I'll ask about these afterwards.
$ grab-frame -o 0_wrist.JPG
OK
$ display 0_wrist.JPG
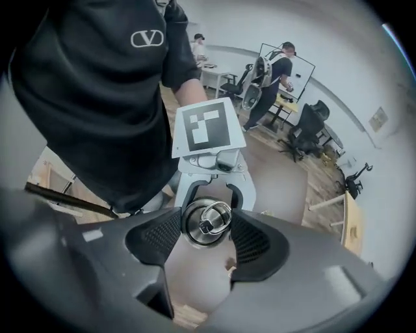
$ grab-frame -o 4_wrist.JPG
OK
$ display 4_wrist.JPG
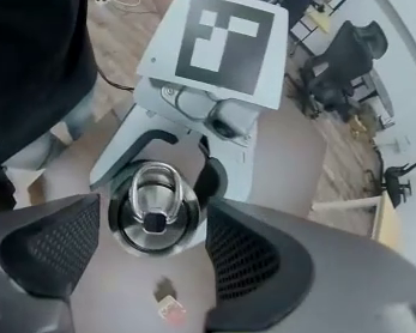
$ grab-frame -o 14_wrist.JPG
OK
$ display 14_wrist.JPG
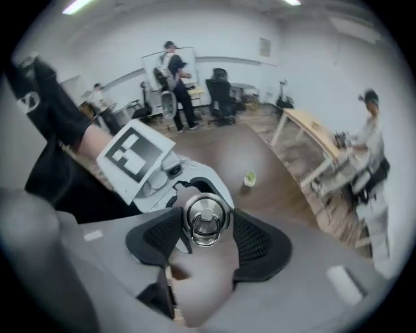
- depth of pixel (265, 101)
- 329.3 centimetres.
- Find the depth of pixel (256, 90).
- 285.6 centimetres.
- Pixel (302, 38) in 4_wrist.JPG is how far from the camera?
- 244.7 centimetres.
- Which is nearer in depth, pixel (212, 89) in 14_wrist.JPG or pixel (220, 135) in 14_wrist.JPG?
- Pixel (220, 135) in 14_wrist.JPG.
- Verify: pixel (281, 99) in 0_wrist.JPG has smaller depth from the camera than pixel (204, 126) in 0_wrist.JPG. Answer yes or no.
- No.
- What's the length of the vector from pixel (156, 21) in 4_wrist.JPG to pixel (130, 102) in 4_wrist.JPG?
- 163.4 centimetres.
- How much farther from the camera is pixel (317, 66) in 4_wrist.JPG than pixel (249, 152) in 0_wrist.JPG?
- 84.1 centimetres.
